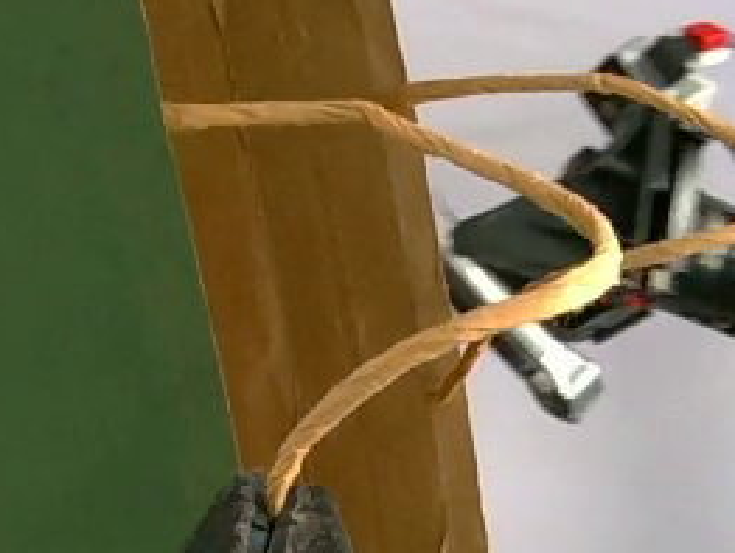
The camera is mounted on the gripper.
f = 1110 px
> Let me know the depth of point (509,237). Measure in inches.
Somewhere near 19.0 inches.
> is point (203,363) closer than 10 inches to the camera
yes
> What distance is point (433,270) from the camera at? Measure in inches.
It's roughly 11.0 inches from the lens.
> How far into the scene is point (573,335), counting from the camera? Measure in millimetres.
The depth is 529 millimetres.
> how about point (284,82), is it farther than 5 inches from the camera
yes
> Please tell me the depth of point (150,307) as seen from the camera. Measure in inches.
Maybe 7.0 inches.
